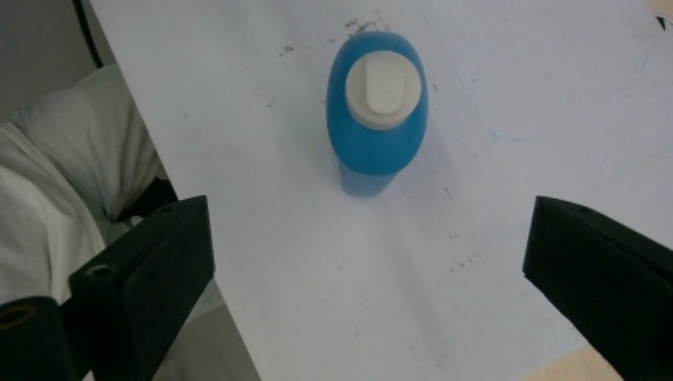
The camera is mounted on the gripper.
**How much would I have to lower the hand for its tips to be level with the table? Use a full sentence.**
The fingertips are 8.7 inches off the table.

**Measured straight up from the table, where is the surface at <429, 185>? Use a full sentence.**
Measured up from the table, the surface at <429, 185> is at 0.0 inches.

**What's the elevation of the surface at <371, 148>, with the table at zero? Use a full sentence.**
The surface at <371, 148> is 6.5 inches above the table.

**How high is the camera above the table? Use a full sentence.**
The lens's height over the table is 13.1 inches.

